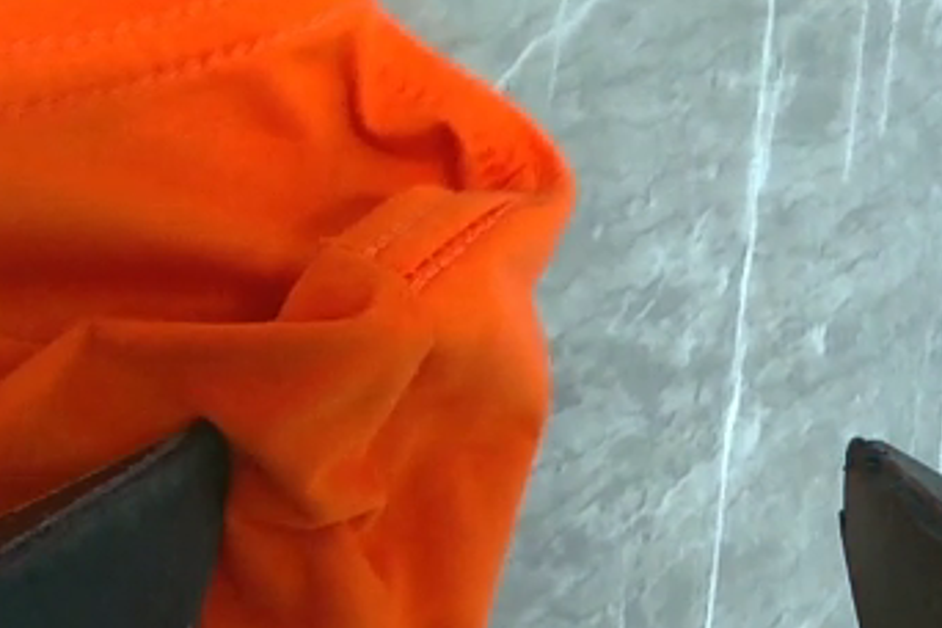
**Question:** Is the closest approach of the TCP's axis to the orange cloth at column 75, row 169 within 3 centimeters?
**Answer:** nope

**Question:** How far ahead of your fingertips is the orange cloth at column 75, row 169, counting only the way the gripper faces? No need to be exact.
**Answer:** 1 inch

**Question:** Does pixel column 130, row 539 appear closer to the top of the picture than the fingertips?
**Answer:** nope

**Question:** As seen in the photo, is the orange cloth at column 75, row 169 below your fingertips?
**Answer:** nope

